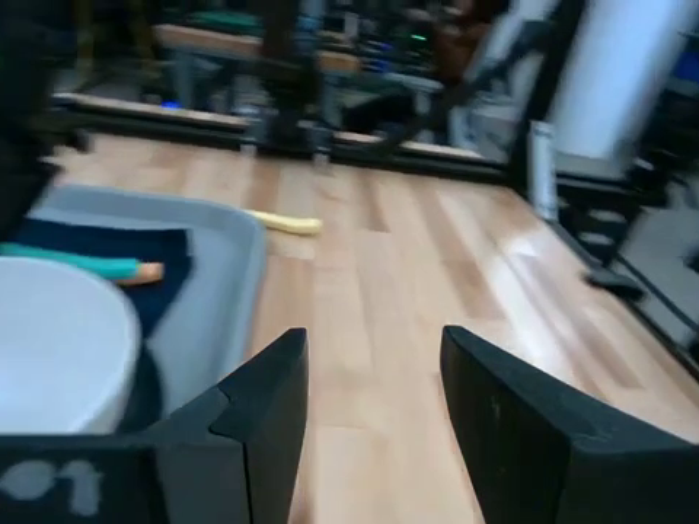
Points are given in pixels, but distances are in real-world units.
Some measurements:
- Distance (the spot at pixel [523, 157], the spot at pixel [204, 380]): 23.5 in.
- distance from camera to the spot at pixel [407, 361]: 14.2 in.
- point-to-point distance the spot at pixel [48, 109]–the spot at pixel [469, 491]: 13.4 in.
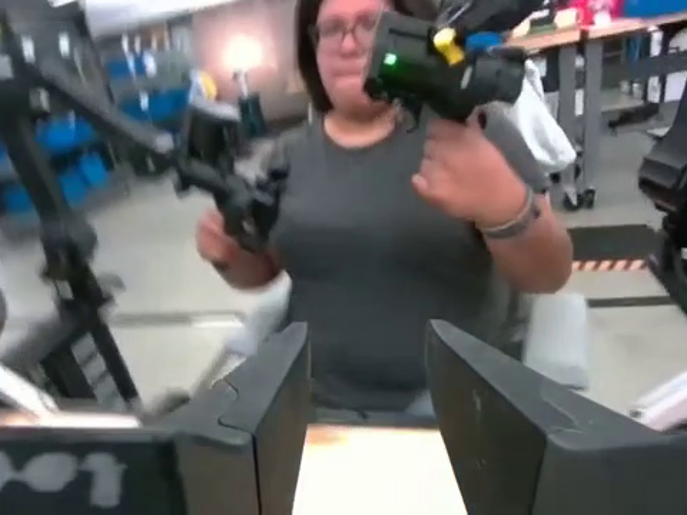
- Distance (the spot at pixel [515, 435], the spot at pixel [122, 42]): 149.6 in.
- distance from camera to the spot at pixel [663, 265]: 21.8 in.
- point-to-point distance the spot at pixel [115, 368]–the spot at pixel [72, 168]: 146.7 in.
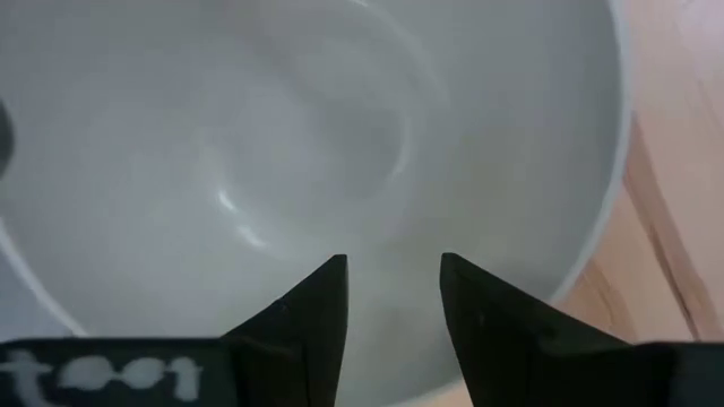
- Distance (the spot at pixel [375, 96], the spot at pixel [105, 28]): 4.2 in.
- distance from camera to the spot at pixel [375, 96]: 6.5 in.
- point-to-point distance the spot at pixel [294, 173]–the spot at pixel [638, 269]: 6.3 in.
